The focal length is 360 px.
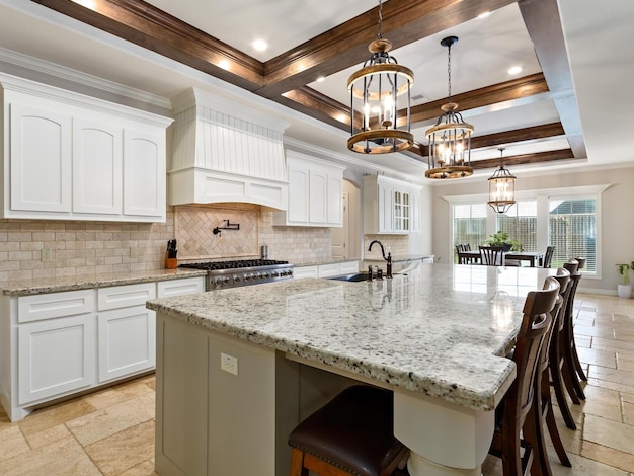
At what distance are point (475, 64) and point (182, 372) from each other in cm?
357

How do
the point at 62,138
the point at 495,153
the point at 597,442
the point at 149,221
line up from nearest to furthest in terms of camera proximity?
1. the point at 597,442
2. the point at 62,138
3. the point at 149,221
4. the point at 495,153

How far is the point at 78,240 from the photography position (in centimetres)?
313

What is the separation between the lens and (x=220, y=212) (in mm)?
4288

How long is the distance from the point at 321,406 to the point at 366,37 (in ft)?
8.19

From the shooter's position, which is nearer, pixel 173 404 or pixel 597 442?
pixel 173 404

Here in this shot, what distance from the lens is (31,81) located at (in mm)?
2534

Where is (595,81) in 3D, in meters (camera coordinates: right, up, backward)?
(2.47, 1.39, -3.17)

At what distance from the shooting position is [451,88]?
3.98 meters

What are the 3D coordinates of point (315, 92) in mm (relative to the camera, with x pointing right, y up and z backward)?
(-19, 1675, -4084)

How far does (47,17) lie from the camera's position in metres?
2.32

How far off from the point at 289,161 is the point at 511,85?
2.69 m

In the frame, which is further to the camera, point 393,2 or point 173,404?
point 393,2

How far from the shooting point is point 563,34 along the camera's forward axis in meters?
2.49

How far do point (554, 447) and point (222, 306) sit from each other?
6.67ft

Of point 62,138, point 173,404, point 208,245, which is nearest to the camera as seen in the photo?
point 173,404

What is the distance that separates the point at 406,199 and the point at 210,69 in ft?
17.2

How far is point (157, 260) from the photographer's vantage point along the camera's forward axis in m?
3.68

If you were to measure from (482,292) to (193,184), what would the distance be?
2.72 m

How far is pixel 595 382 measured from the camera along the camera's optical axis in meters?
3.08

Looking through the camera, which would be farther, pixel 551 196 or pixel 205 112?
pixel 551 196

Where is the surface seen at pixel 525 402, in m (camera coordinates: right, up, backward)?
(0.82, -0.65, -1.41)

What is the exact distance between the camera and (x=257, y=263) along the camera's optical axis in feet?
13.4
